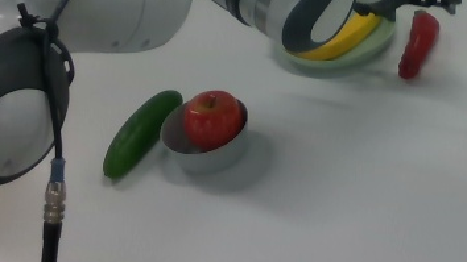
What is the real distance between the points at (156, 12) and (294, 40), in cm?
22.1
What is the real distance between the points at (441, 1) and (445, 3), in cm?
0.6
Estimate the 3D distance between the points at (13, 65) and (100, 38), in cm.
11.2
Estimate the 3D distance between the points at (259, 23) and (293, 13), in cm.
5.2
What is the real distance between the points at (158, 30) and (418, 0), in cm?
44.6
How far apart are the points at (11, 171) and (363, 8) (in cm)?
61.4
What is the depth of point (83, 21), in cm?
65.0
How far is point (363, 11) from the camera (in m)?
1.12
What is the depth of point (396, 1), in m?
1.02
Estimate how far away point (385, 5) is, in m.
1.02
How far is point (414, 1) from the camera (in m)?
1.06
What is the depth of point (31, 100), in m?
0.57
